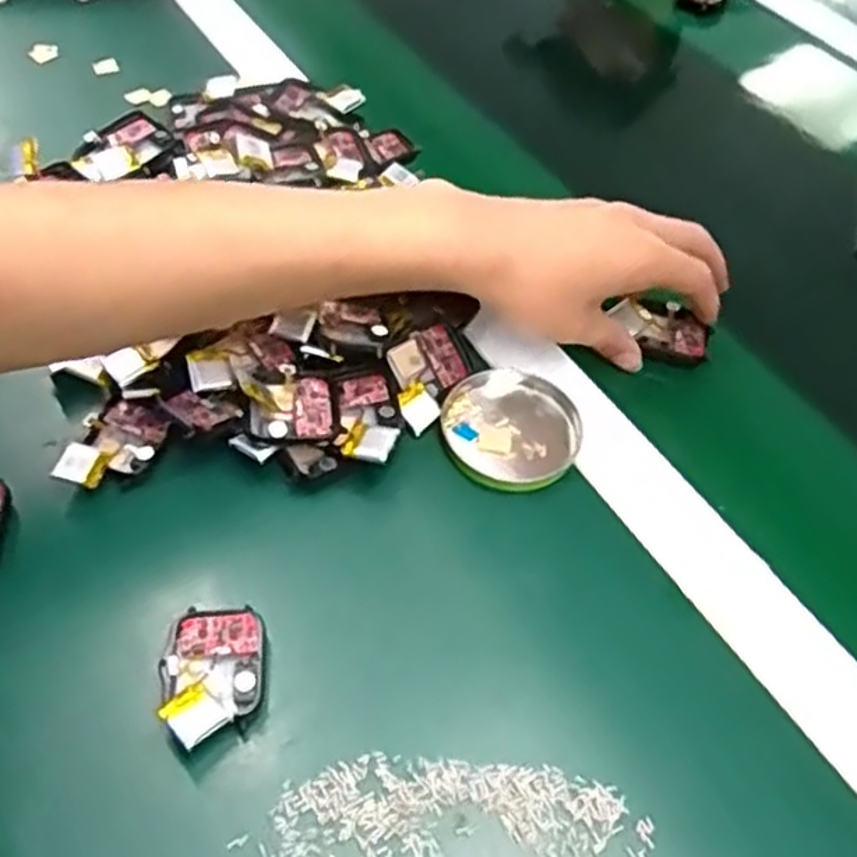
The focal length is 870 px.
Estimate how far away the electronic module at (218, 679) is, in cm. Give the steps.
Opposite edges: (189, 610), (189, 752)
Physical size: about 5.4 cm
Apparent size = 752 - 610 = 142 px
Distance = focal length * physical size / apparent size = 870 * 5.4 / 142 = 33.1 cm
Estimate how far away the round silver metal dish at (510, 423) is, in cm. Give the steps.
Opposite edges: (440, 428), (582, 428)
Physical size: about 6.9 cm
Apparent size = 582 - 440 = 142 px
Distance = focal length * physical size / apparent size = 870 * 6.9 / 142 = 42.3 cm
